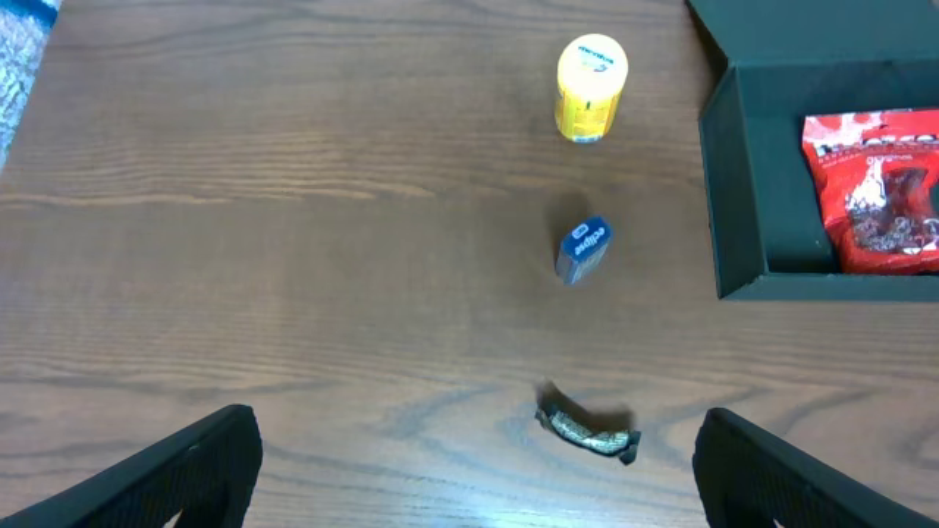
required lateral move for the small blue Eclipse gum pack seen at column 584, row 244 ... right
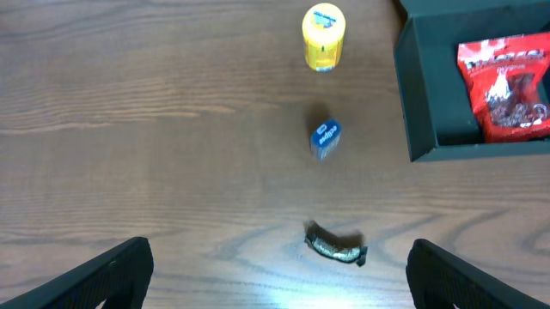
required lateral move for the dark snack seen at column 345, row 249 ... right
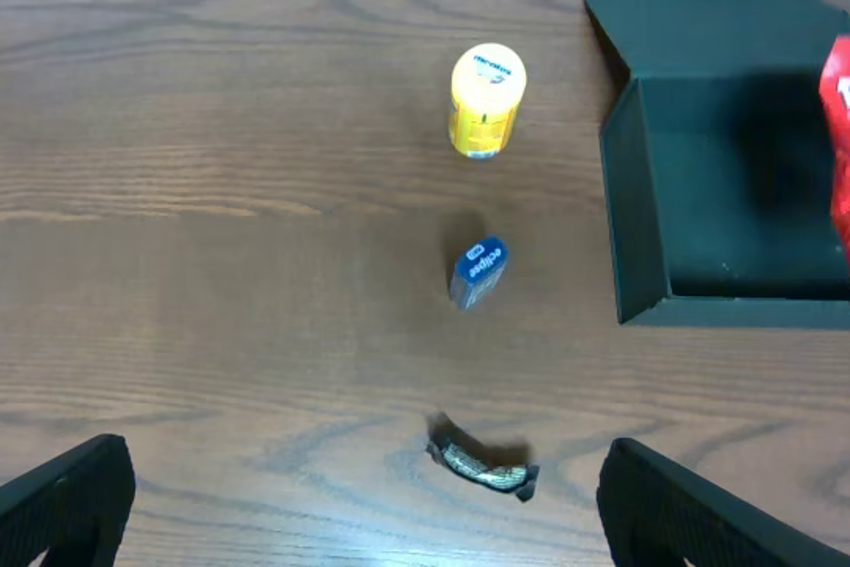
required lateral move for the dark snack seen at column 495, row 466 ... right
